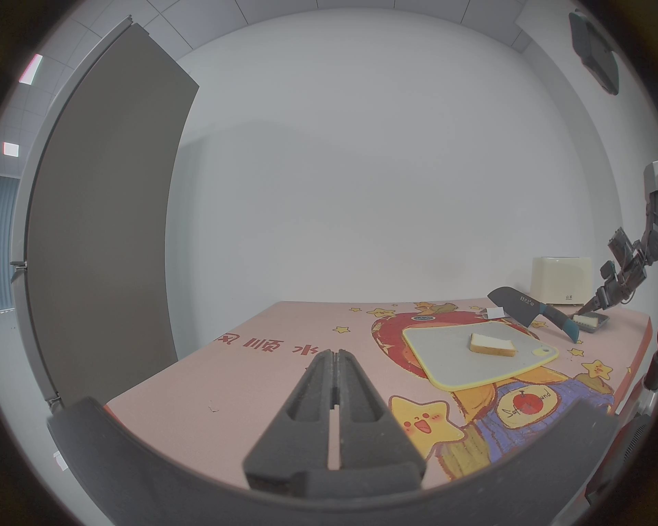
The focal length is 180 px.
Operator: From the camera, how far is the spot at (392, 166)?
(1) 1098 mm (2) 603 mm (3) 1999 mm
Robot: (2)
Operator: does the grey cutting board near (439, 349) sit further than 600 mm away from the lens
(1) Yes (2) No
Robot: (2)
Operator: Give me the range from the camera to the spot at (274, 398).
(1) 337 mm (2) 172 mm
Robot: (2)
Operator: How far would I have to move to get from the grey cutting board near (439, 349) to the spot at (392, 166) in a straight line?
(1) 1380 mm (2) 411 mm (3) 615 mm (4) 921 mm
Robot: (3)
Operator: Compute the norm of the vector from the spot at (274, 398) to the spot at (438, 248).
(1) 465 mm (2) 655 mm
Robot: (2)
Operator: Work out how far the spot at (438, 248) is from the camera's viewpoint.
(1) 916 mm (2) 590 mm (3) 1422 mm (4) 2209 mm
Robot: (2)
